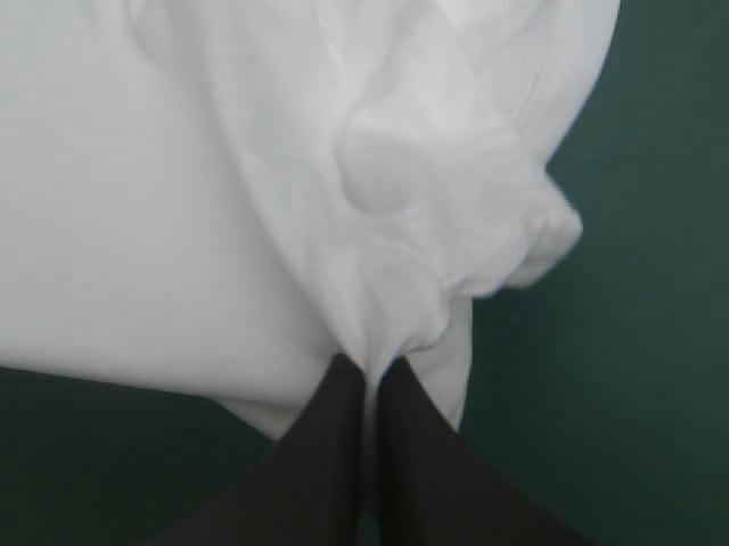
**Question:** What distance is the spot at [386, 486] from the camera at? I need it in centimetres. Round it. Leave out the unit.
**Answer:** 9

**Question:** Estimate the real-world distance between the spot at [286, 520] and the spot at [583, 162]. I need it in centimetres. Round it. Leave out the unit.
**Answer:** 20

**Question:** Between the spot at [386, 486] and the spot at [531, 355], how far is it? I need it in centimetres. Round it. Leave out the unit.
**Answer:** 16

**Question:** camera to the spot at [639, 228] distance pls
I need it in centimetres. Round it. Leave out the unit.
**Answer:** 22

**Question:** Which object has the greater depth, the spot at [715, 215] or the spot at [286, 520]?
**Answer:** spot at [715, 215]

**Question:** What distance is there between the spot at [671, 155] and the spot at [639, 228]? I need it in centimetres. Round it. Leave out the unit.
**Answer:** 3

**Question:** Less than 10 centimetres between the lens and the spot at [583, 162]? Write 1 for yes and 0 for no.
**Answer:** 0

